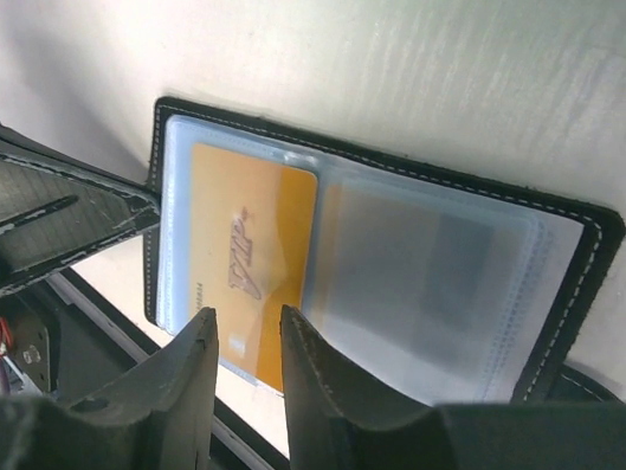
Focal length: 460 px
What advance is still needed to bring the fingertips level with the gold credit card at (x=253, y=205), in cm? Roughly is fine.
4
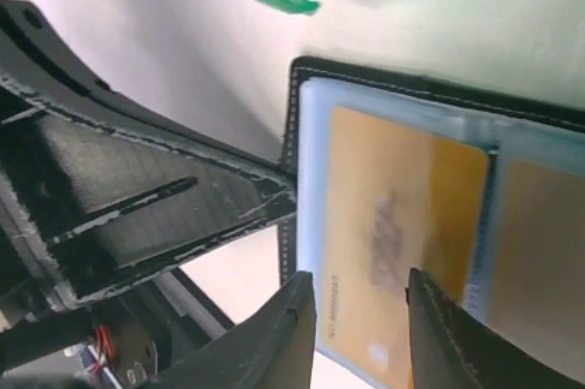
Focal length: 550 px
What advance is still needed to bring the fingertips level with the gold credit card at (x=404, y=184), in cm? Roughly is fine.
2
